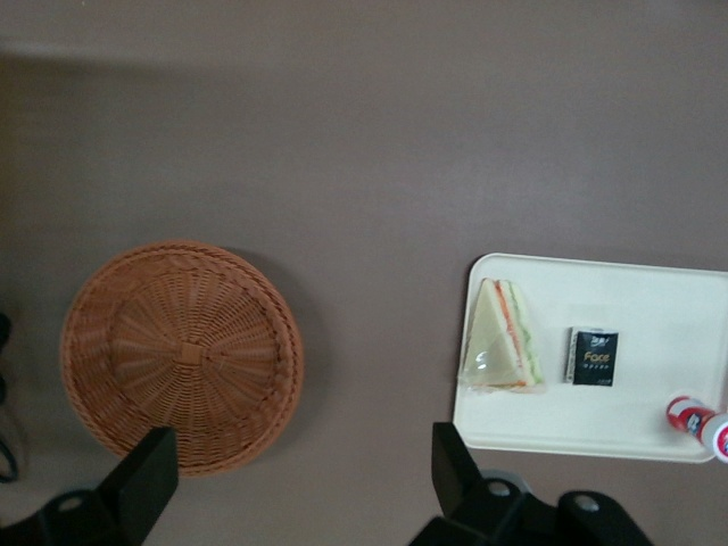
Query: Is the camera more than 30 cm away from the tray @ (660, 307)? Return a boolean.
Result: true
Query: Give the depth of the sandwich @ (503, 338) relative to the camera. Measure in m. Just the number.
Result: 0.590
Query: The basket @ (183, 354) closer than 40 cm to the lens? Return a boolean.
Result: false
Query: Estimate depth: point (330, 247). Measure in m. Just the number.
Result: 0.576
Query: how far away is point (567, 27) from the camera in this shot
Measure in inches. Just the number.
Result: 21.9
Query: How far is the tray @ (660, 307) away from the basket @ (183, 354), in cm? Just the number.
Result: 64.1
